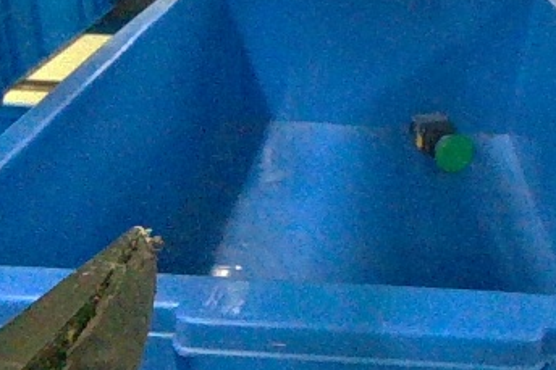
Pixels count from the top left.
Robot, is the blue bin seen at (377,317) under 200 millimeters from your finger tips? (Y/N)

Y

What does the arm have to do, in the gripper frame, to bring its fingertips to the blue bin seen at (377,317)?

7 millimeters left, 94 millimeters down and 75 millimeters forward

